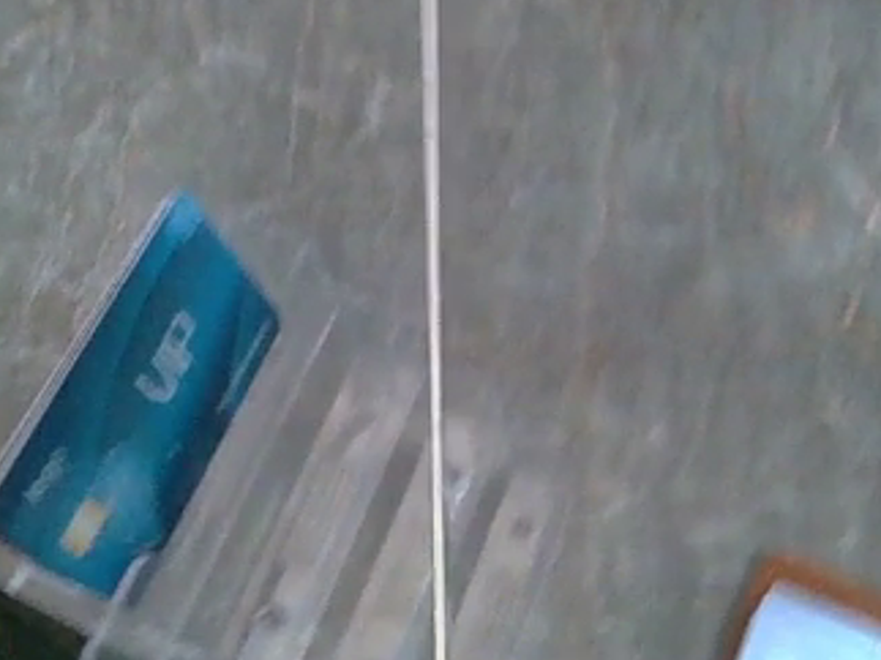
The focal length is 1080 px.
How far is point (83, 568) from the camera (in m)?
0.236
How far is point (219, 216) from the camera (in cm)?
39.0
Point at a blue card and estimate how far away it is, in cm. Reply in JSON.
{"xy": [99, 473], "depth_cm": 23.7}
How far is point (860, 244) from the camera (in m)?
0.384
